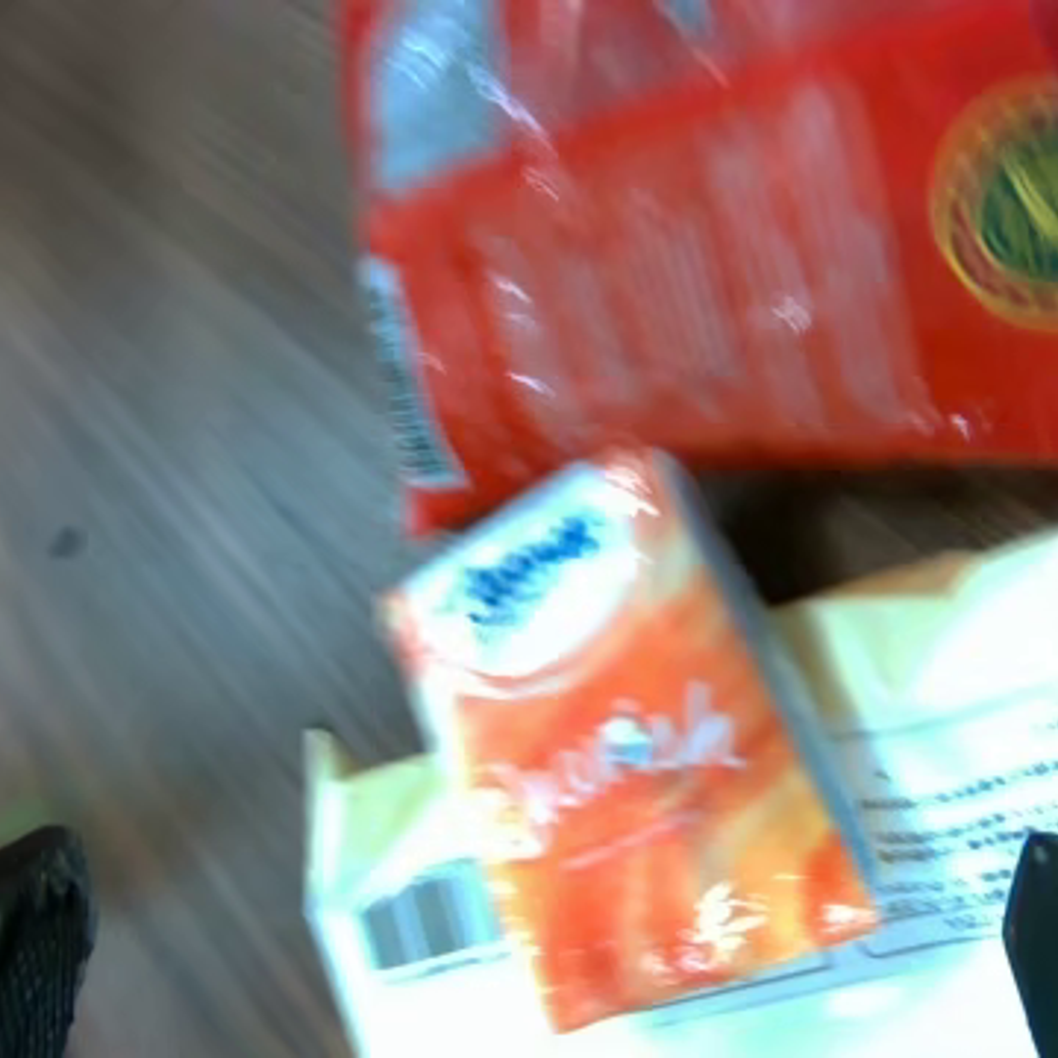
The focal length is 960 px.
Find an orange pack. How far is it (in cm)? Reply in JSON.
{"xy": [606, 692], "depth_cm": 13.4}
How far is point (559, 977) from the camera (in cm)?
13.9
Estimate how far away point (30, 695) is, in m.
0.301
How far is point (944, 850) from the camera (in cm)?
13.4
